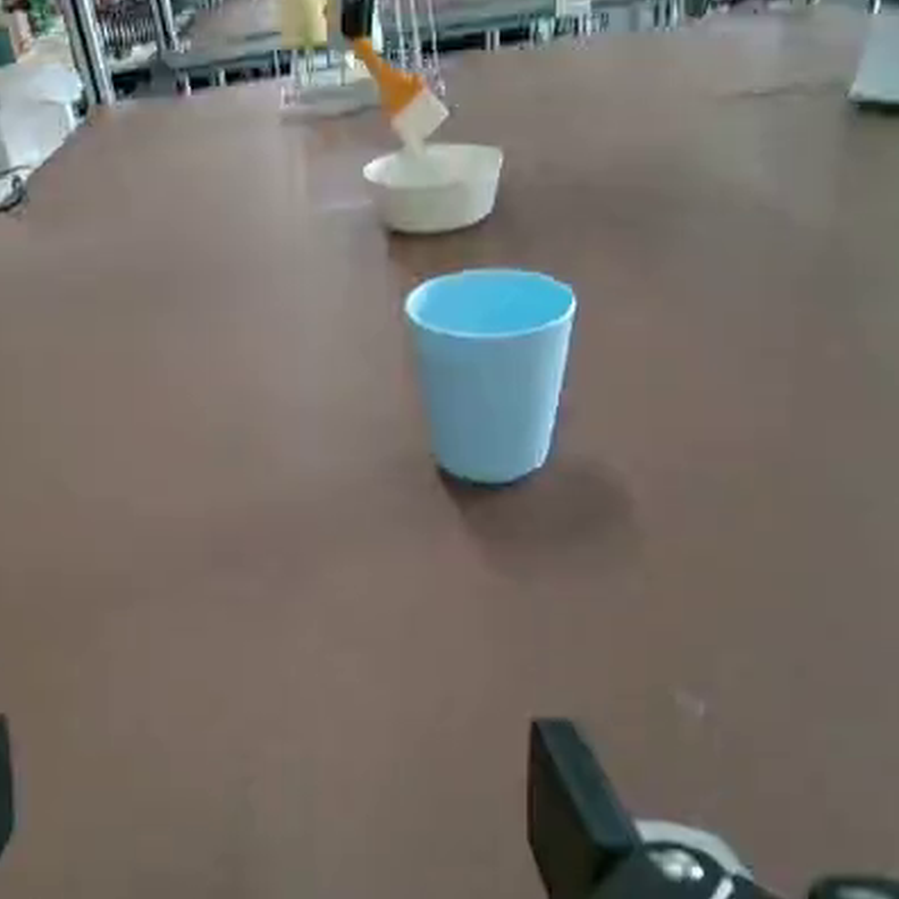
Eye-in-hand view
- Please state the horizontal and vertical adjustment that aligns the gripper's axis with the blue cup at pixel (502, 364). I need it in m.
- In gripper coordinates, pointing the fingers straight at the blue cup at pixel (502, 364) calls for a shift of 0.082 meters to the right and 0.056 meters up.
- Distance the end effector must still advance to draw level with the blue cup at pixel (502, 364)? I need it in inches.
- 9.2 inches from the fingertips.
